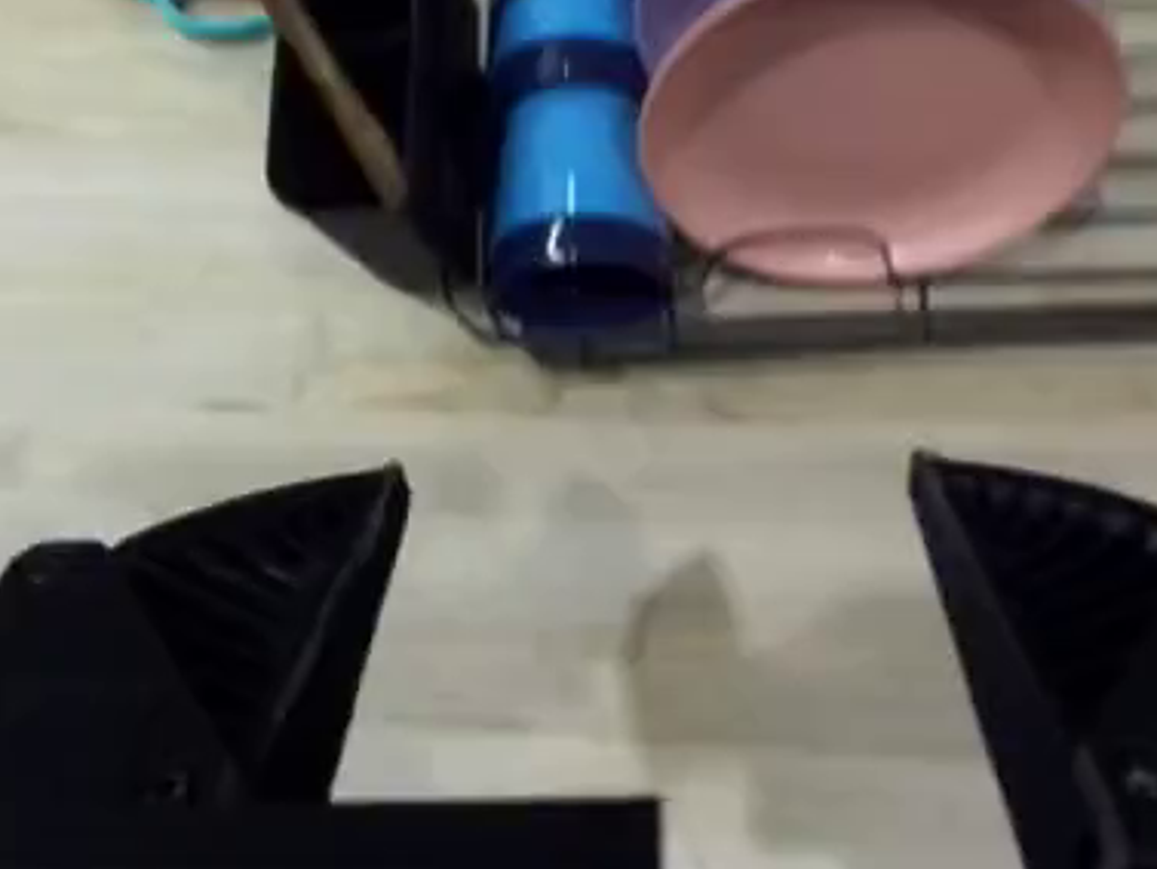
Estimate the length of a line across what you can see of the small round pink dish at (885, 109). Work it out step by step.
Actual span ≈ 17.2 cm
Opposite edges: (646, 112), (1124, 112)
Span in pixels = 1124 - 646 = 478 px
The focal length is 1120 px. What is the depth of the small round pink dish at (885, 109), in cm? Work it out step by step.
Depth = focal length × actual span / span in pixels = 1120 × 17.2 / 478 = 40.3 cm
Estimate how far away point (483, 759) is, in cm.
46.5
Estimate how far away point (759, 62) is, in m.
0.406
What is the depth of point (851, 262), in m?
0.478
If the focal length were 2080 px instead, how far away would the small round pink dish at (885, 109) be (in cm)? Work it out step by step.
Depth = focal length × actual span / span in pixels = 2080 × 17.2 / 478 = 74.8 cm
